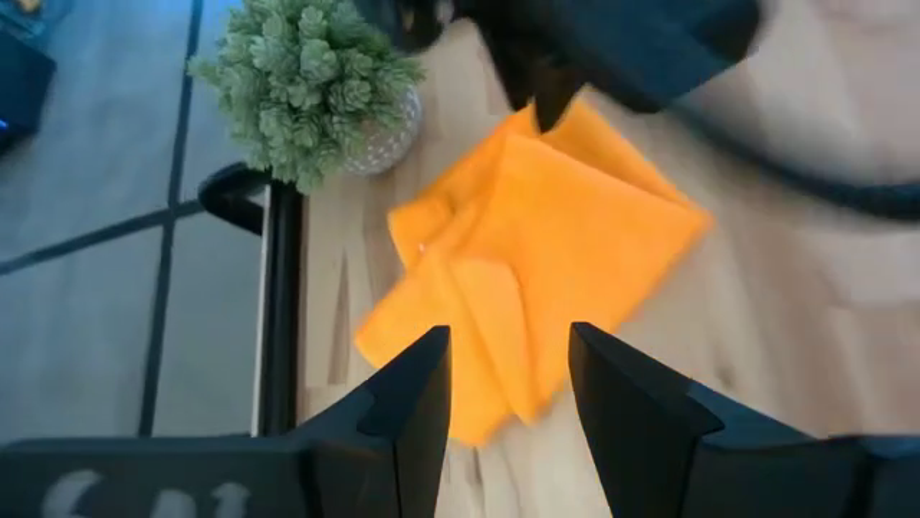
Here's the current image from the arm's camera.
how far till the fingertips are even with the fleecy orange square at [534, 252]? 7.7 inches
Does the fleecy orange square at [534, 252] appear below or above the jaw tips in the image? above
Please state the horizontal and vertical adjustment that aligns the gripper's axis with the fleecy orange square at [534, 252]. right by 1.4 inches, down by 1.7 inches
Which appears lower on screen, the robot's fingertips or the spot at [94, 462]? the spot at [94, 462]
